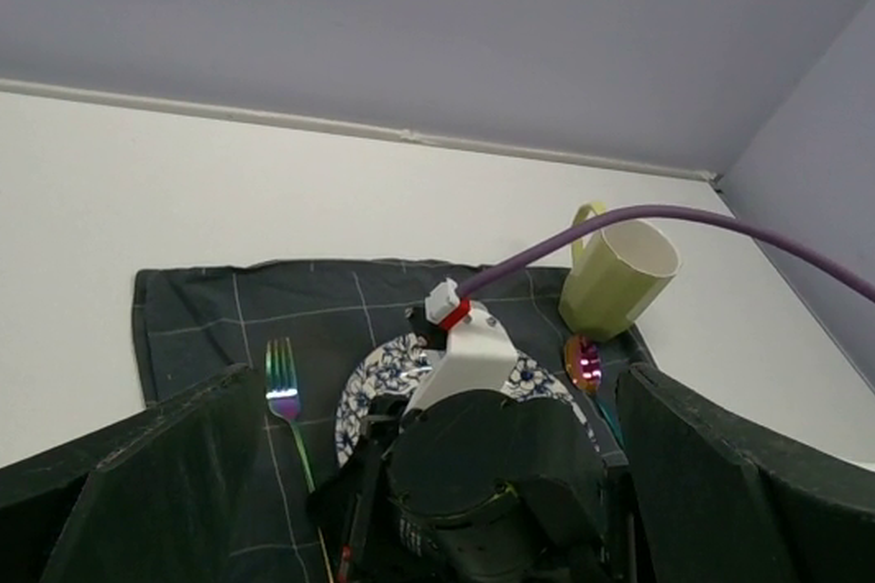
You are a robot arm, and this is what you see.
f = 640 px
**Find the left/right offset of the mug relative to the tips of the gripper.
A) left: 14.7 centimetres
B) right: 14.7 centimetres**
B)

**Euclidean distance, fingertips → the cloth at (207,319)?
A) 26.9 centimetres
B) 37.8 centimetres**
B)

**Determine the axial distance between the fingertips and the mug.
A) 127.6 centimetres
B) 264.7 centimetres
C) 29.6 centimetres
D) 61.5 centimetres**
C)

